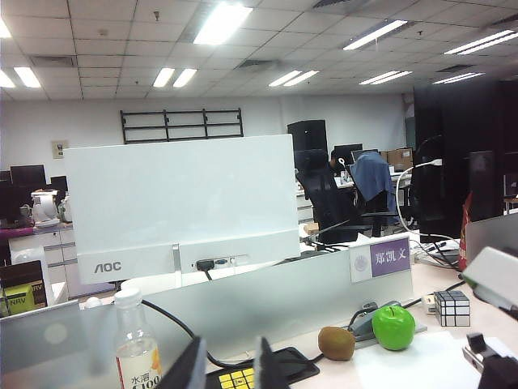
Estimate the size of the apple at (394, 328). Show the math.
Real size ≈ 7.7 cm
Edge pixels: (372, 328), (414, 328)
Size in the image = 414 − 372 = 42 px
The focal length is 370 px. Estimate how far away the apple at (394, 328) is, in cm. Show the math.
Distance = focal length × real size / size in the image = 370 × 7.7 / 42 = 67.8 cm
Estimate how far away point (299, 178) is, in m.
2.652
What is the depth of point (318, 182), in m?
2.681
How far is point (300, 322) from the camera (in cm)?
82.0
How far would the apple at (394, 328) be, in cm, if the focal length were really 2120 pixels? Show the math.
Distance = focal length × real size / size in the image = 2120 × 7.7 / 42 = 388.7 cm
